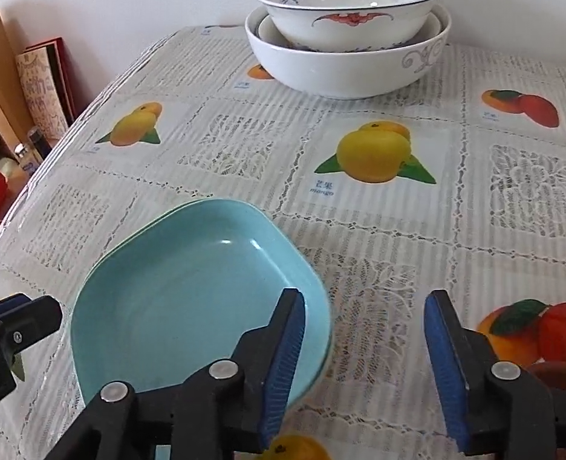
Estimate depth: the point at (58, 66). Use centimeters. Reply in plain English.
The camera sees the point at (58, 66) at a depth of 59.9 centimeters.

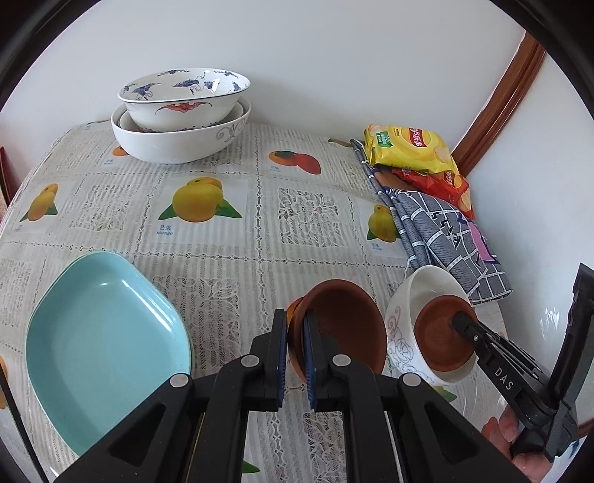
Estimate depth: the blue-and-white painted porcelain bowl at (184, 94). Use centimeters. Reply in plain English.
The camera sees the blue-and-white painted porcelain bowl at (184, 94) at a depth of 26.3 centimeters.

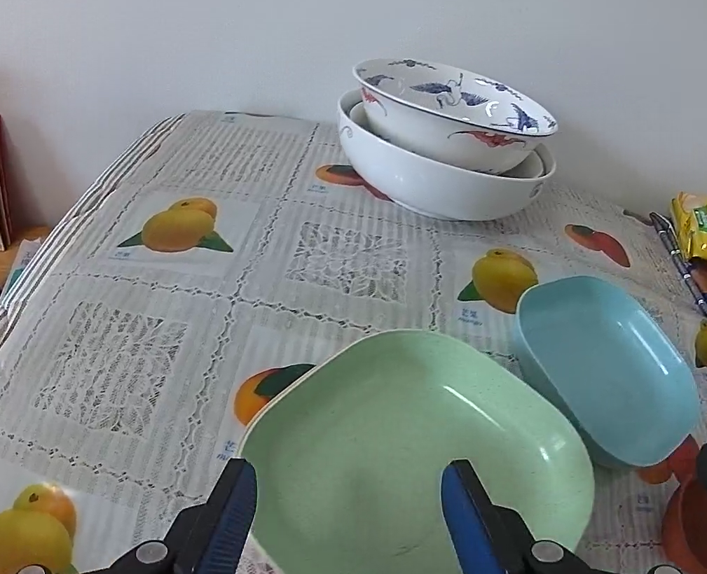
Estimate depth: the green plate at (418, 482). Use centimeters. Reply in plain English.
The camera sees the green plate at (418, 482) at a depth of 18.4 centimeters.

